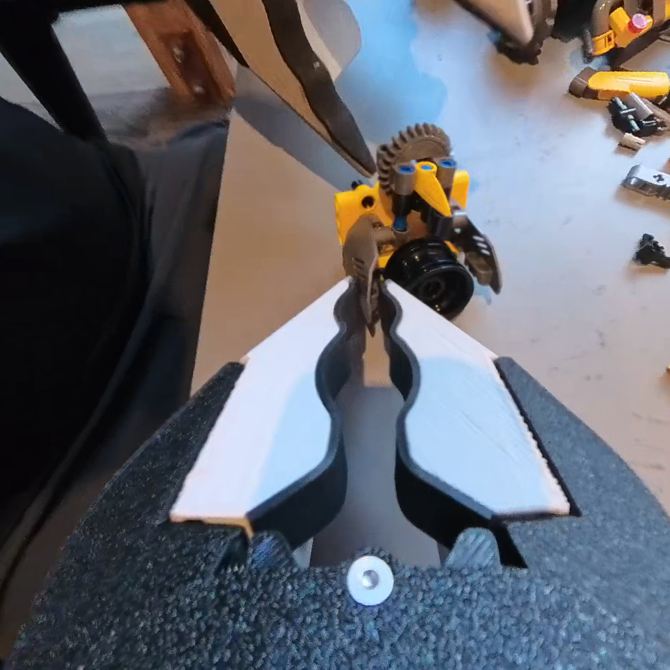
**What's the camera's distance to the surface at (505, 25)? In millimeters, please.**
I'd say 105 mm.

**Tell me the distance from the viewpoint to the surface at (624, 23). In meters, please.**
It's roughly 0.172 m from the lens.

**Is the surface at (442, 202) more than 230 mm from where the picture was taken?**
No.

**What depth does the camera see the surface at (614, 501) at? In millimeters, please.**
Approximately 62 mm.

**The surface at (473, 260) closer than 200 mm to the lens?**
Yes.

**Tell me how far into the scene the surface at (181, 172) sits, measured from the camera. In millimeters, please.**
It's roughly 345 mm from the lens.

